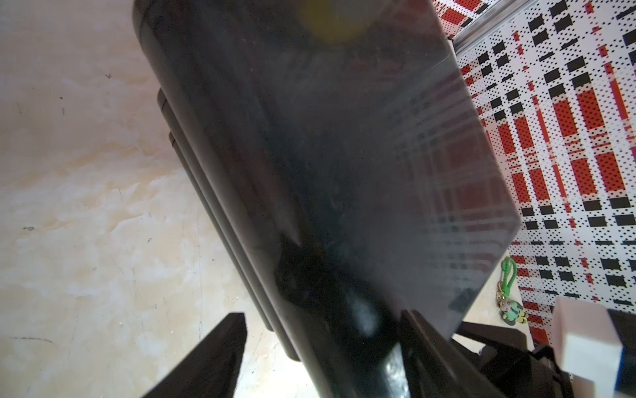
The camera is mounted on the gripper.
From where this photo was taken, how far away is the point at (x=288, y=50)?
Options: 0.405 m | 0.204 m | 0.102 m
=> 0.102 m
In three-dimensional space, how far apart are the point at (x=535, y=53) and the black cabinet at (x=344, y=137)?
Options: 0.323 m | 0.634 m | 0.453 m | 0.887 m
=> 0.634 m
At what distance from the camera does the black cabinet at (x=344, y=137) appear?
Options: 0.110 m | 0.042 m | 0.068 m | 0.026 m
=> 0.110 m
